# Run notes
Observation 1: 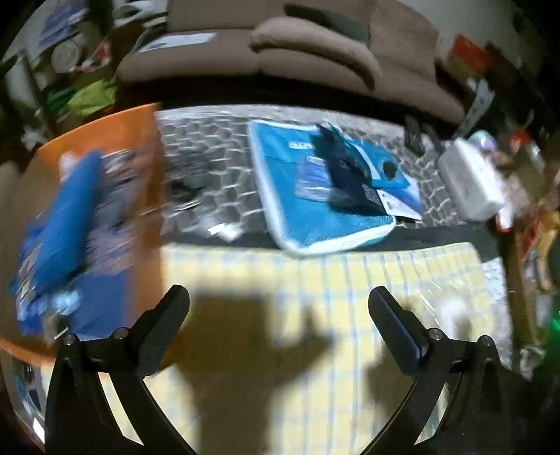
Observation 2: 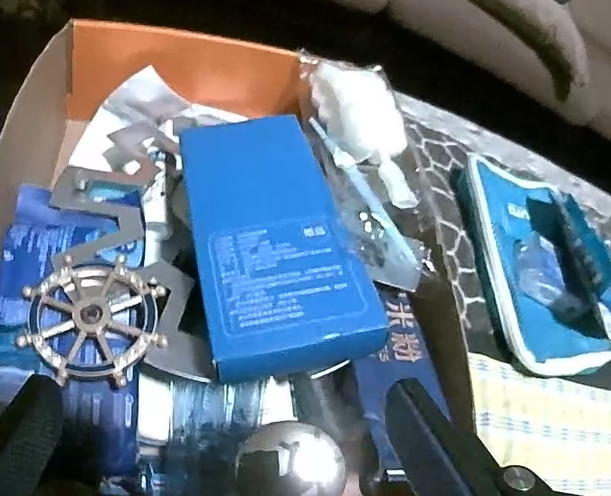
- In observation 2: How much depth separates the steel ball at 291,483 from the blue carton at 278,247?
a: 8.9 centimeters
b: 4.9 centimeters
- b
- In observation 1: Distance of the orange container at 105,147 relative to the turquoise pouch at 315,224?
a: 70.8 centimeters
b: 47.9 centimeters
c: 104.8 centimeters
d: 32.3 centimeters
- d
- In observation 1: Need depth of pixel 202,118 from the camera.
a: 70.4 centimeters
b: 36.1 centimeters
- b
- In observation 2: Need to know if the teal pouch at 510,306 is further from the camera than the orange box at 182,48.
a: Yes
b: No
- a
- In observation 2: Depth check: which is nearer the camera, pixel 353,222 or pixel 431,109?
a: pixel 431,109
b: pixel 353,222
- b
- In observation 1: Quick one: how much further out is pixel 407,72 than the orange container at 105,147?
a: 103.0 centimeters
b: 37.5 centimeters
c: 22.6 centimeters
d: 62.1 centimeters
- d
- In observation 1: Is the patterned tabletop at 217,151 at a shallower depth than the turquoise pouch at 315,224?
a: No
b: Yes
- a
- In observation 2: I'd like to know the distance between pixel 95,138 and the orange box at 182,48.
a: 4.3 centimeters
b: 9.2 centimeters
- b
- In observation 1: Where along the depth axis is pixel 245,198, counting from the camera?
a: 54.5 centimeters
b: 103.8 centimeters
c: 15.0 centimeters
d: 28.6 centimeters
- d
